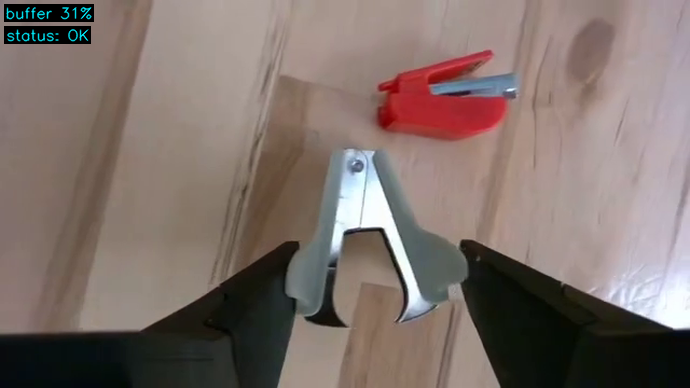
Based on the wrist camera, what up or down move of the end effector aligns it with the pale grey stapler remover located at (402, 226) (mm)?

up by 13

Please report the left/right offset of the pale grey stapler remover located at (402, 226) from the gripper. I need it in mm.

right by 4

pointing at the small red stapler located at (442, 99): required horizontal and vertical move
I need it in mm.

right by 19, up by 45

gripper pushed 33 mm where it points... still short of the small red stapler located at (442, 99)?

No.

